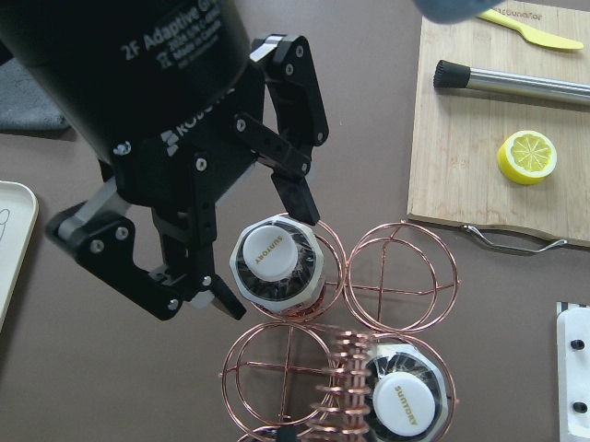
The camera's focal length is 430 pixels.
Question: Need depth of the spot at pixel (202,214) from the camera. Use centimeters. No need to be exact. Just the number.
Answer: 18

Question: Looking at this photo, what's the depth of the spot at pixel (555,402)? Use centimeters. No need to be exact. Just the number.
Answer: 43

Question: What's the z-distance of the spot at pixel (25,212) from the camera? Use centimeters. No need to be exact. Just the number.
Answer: 48

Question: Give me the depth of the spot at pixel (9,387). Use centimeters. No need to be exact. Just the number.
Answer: 42

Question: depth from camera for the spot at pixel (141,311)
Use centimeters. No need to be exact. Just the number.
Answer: 45

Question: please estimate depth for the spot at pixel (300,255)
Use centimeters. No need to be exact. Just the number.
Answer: 30

